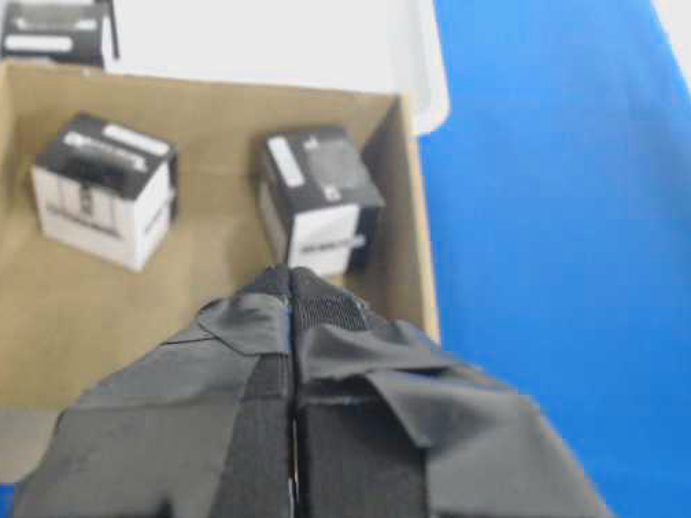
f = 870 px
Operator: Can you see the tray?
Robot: yes
